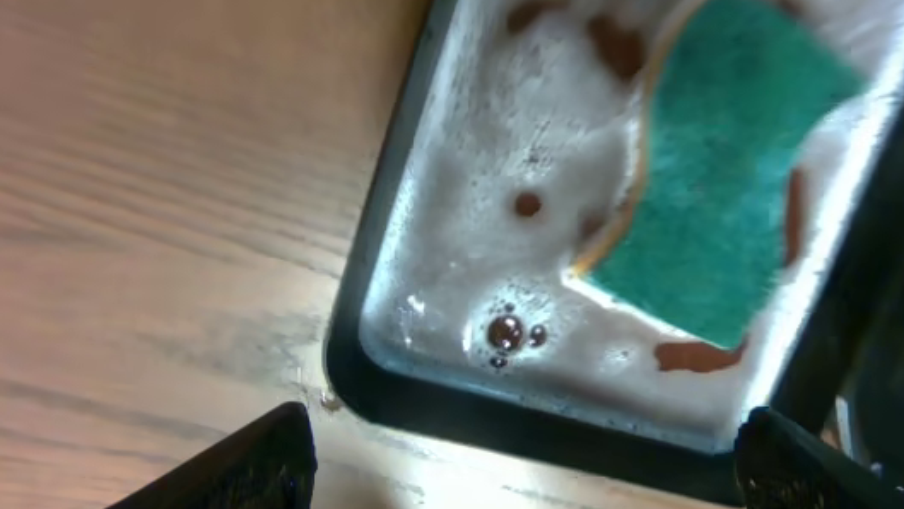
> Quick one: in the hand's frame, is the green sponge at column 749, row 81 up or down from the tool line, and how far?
In the gripper's own frame, the vertical correction needed to align with the green sponge at column 749, row 81 is 1.5 in up.
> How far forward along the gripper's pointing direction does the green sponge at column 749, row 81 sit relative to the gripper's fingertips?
Close to 4.7 in.
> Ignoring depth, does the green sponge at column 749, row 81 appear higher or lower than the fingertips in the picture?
In the picture, the green sponge at column 749, row 81 appears higher than the fingertips.
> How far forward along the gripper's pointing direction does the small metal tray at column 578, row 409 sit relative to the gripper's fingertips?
Close to 4.0 in.
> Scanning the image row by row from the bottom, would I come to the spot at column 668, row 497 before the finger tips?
Yes.
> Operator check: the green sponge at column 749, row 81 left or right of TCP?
Right, judging by the image.
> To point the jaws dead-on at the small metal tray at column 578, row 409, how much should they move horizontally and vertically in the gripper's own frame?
It's 0.8 in to the right and 3.6 in down.
